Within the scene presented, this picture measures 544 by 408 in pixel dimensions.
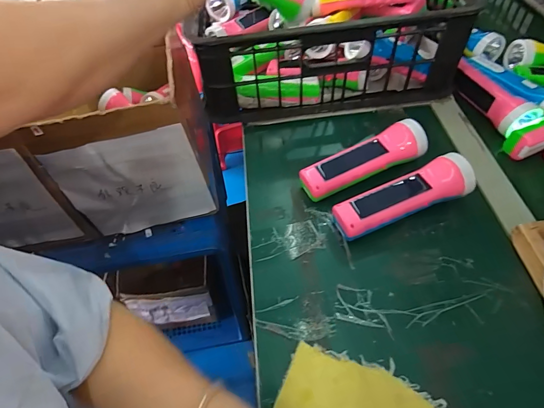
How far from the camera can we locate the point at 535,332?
330mm

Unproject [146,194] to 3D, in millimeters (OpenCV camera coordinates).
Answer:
(-208, -15, 572)

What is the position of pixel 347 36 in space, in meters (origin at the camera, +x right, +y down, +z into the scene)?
(0.098, -0.216, 0.446)

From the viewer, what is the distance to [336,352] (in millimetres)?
328

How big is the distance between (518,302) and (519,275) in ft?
0.107

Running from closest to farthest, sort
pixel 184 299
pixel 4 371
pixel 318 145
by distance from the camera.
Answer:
pixel 4 371 < pixel 318 145 < pixel 184 299

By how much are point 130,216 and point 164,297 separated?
33.1 cm

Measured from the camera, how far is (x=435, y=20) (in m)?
0.442

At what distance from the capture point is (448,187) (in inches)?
15.55

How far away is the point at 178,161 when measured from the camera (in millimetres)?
530

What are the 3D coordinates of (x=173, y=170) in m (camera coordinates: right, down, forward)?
(-0.155, -0.052, 0.540)

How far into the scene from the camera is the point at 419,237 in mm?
402

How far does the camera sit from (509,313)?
1.122ft

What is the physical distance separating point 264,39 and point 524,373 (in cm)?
45.0

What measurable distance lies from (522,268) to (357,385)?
0.221 m

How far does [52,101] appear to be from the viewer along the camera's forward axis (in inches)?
9.50

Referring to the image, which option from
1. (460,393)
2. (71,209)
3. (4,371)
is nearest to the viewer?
(4,371)

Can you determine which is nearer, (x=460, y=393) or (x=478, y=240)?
(x=460, y=393)

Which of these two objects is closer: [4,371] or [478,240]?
[4,371]

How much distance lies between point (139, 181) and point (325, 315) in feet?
1.167

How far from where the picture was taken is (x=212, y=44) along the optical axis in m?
0.435

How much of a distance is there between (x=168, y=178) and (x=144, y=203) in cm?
8.0

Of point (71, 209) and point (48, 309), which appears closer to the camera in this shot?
point (48, 309)
